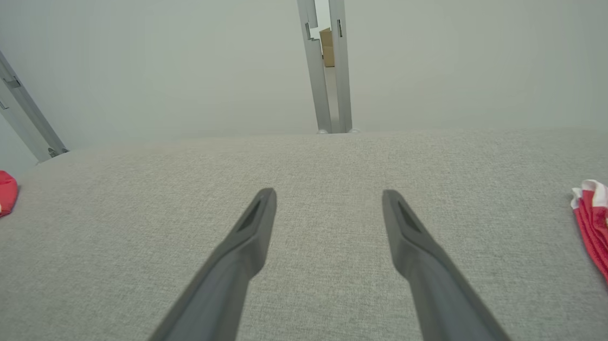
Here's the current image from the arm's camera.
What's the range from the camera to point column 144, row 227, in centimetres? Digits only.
28.6

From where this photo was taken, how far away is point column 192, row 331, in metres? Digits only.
0.059

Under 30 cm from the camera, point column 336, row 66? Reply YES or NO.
NO

